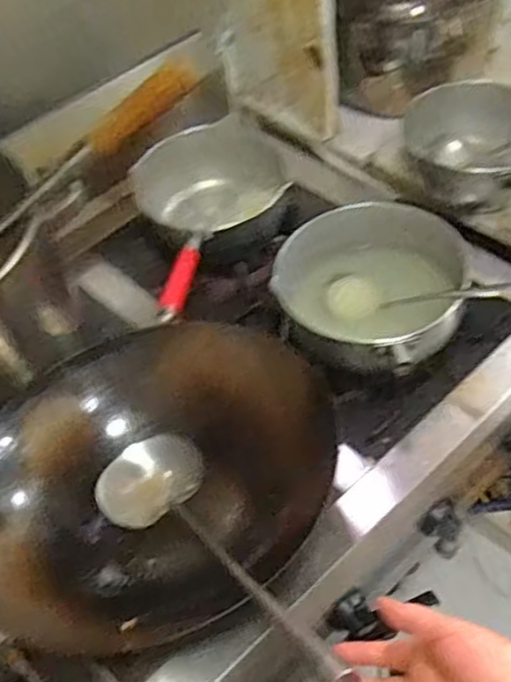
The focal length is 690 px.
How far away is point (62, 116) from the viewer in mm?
874

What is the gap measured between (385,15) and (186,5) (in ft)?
0.939

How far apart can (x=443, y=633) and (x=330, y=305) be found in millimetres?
508

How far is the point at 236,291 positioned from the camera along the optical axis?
36.53 inches

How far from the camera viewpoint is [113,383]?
676mm

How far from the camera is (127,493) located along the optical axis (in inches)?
26.76

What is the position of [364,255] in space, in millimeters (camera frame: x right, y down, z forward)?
(130, -93, 838)

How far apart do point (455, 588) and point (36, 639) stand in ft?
3.110

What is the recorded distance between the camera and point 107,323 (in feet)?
2.925

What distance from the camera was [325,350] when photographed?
76.7 cm

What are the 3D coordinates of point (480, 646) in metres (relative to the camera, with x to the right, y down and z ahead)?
(0.128, 0.173, 0.358)

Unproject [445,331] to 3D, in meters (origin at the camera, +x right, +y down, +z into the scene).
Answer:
(0.211, -0.007, 0.767)

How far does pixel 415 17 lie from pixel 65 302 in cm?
62.5

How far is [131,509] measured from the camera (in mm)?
677

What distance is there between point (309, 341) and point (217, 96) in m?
0.540

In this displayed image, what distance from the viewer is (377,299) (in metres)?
0.847

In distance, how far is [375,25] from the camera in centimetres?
105.4
